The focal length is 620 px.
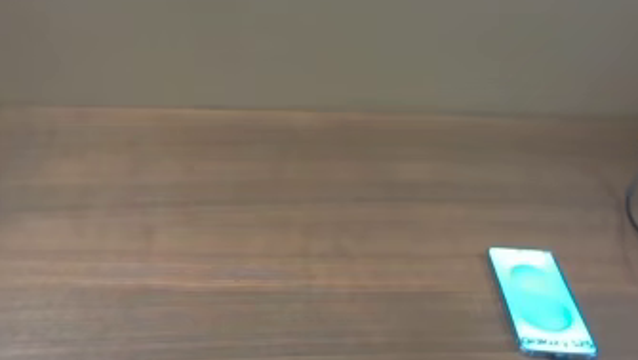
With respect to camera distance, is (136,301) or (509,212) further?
(509,212)

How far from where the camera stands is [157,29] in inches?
32.89

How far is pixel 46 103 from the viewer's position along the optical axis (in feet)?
2.850

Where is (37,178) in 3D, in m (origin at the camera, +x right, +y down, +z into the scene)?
(-0.340, -0.003, 0.718)

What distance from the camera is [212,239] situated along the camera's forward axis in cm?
65.3

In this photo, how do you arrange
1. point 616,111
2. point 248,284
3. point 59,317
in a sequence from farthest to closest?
point 616,111, point 248,284, point 59,317

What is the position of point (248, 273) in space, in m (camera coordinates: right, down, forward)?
(-0.072, 0.094, 0.615)

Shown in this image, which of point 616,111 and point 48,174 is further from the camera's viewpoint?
point 616,111

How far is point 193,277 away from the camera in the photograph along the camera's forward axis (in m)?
0.601

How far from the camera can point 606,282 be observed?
2.153ft

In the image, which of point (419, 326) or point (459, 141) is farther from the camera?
point (459, 141)

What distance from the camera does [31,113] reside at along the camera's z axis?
846 mm

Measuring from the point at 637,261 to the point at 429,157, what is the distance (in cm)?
27.2

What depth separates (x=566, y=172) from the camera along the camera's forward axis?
2.743ft

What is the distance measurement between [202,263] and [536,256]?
35.2cm

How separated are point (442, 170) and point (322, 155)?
0.154 m

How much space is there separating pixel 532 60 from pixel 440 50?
0.445ft

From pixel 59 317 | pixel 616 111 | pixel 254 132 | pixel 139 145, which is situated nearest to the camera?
pixel 59 317

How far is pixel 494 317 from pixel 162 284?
12.59 inches

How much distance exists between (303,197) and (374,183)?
95mm

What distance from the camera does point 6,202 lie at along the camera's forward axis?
0.672m

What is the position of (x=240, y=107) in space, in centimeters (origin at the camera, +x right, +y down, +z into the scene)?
(-11.6, -10.5, 91.3)

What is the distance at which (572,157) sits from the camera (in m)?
0.872
